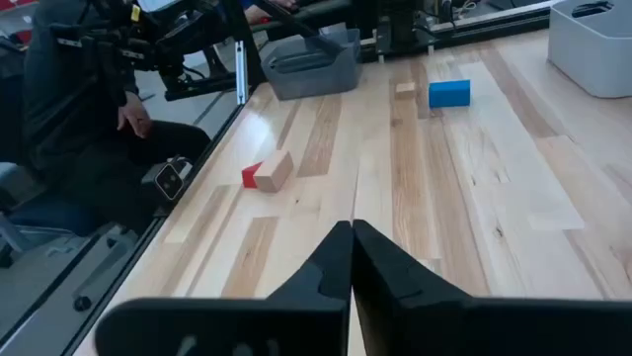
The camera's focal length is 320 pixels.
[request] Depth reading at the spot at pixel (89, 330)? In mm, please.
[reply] 337 mm
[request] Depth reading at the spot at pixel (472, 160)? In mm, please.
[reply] 399 mm
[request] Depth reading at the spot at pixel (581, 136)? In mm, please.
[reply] 384 mm
